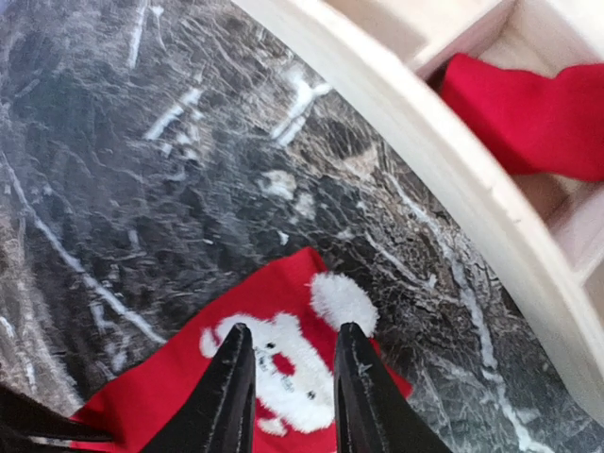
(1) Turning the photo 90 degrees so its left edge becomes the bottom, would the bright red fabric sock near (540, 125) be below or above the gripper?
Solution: above
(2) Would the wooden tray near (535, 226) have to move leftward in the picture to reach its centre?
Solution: yes
